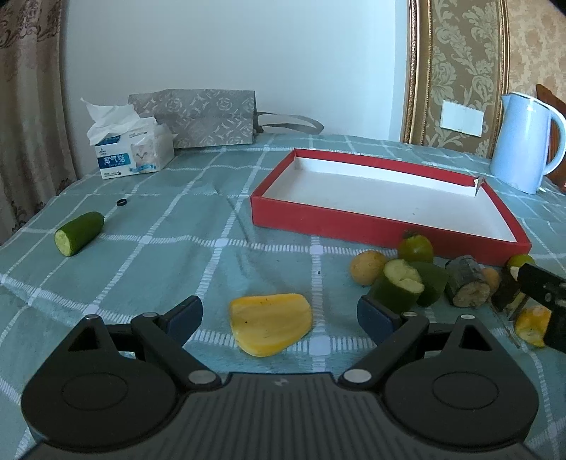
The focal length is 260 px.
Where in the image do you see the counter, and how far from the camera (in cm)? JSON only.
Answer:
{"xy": [177, 248], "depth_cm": 24.6}

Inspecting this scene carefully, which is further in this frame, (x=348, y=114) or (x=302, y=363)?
(x=348, y=114)

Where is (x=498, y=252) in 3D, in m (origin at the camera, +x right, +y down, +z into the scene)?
(0.224, 0.017, 0.204)

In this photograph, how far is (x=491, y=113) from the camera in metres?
0.61

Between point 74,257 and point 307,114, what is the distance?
2.452 ft

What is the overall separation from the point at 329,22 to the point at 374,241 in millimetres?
740

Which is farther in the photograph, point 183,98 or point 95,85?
point 95,85

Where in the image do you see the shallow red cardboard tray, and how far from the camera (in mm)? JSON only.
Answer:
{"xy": [354, 221], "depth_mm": 245}

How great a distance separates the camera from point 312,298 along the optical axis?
19.6 cm

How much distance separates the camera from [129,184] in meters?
0.39

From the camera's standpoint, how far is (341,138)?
61.4 centimetres

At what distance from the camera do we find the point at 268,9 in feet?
1.91

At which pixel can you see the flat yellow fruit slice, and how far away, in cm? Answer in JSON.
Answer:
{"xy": [271, 324], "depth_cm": 14.9}

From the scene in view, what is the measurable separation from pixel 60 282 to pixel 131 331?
0.20m

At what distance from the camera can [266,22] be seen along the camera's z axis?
24.05 inches

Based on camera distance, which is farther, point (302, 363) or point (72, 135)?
point (72, 135)

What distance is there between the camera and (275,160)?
45.8cm

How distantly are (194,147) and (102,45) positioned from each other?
69.6 centimetres

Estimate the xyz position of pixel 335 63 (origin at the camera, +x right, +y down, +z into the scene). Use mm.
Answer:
(167, -527, 672)

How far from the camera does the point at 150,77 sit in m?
0.70
